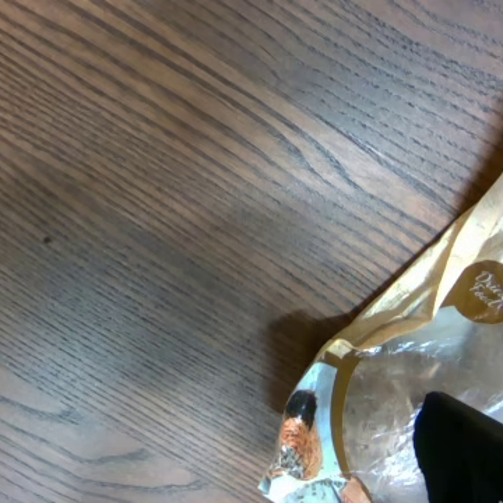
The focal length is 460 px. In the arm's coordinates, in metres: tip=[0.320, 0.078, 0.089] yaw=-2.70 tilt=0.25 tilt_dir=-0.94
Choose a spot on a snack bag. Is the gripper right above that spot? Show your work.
Snack bag: at (502, 327)
Going straight down, the gripper lands at: (204, 283)
Offset right in the picture ≈ 0.107 m
Offset up in the picture ≈ -0.006 m
Picture right, in the arm's axes = (cos(yaw), sin(yaw)) = (cos(-2.70), sin(-2.70)) = (-0.904, -0.427)
Picture up, in the arm's axes = (-sin(yaw), cos(yaw)) = (0.427, -0.904)
Move = offset right × picture right + offset up × picture up = 0.107 × (-0.904, -0.427) + (-0.006) × (0.427, -0.904) = (-0.099, -0.040) m
Goal = tip + move = (0.320, 0.078) + (-0.099, -0.040) = (0.221, 0.038) m
Distance to move = √((-0.099)² + (-0.040)²) = 0.107 m
Lined up (within 0.02 m)? 0.107 ≥ 0.02, so no
